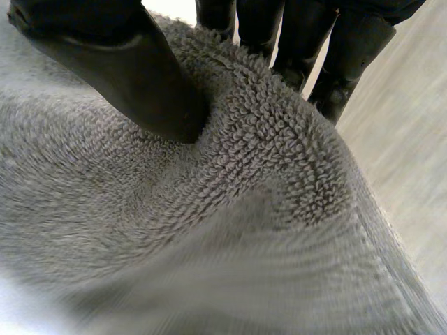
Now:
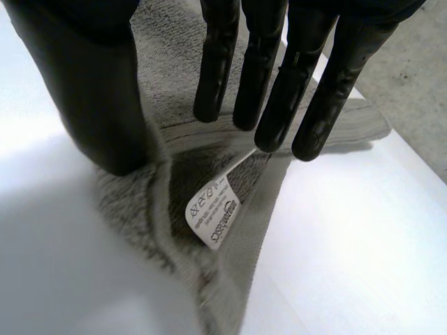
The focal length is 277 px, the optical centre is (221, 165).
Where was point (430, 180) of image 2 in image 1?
out of view
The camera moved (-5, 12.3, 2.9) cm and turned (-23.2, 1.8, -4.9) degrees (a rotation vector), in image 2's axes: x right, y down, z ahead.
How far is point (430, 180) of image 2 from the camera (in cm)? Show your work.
Same point in image 1: out of view, so can't triangulate
Depth by eye ≈ 49.2 cm
